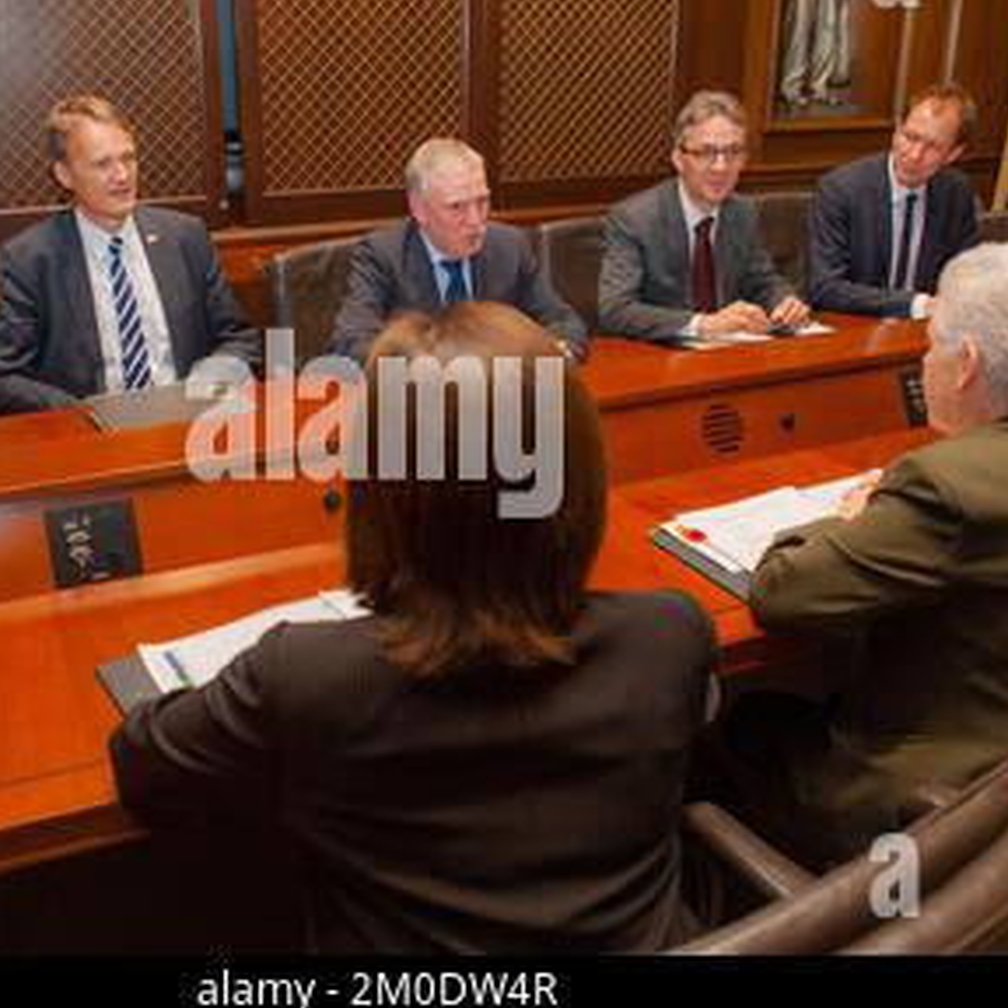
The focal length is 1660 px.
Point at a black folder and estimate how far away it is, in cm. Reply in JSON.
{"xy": [701, 561], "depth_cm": 215.6}
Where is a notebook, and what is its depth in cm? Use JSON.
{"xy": [211, 649], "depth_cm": 194.7}
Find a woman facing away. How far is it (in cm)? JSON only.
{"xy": [456, 694], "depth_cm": 148.7}
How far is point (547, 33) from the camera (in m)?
4.436
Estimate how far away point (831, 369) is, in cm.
266.8
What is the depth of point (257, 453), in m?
2.262
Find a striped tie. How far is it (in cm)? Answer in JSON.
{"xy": [127, 320], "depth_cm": 325.1}
